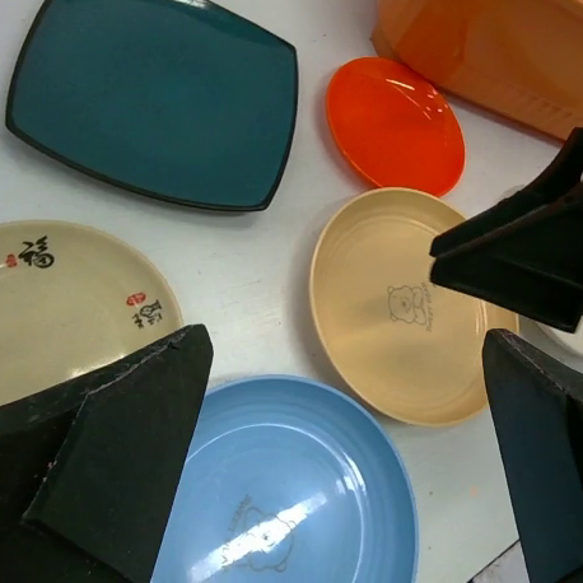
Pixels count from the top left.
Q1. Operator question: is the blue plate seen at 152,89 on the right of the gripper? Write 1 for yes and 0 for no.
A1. 0

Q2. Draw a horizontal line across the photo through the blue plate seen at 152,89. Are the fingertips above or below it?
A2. below

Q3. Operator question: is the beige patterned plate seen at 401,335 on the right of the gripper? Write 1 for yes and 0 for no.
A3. 1

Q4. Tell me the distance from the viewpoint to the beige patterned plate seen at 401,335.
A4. roughly 16.0 in

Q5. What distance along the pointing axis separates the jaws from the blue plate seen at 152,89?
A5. roughly 10.1 in

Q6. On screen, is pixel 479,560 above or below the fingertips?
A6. below

